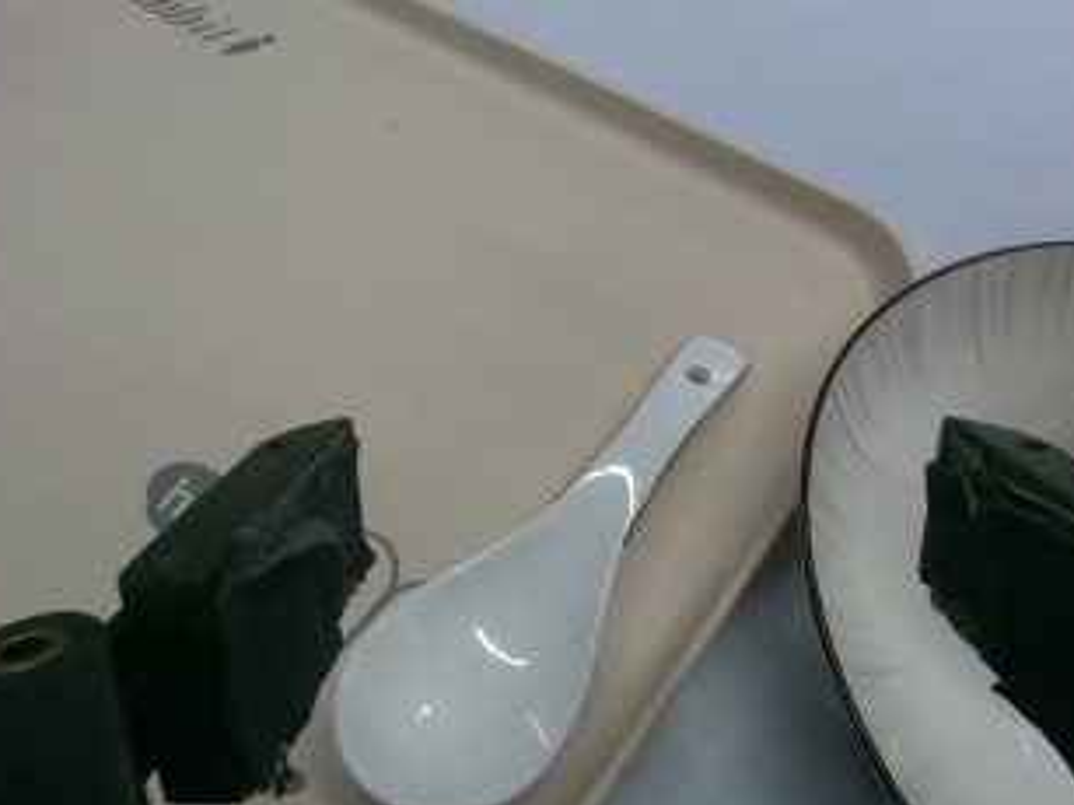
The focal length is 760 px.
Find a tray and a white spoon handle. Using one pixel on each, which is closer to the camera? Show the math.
Tray: at (208, 236), depth ~ 23.1 cm
White spoon handle: at (701, 376), depth ~ 20.3 cm
Comparison: 20.3 < 23.1
Closer to the camera: white spoon handle
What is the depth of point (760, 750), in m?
0.159
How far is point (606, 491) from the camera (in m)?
0.178
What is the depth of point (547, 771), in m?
0.141
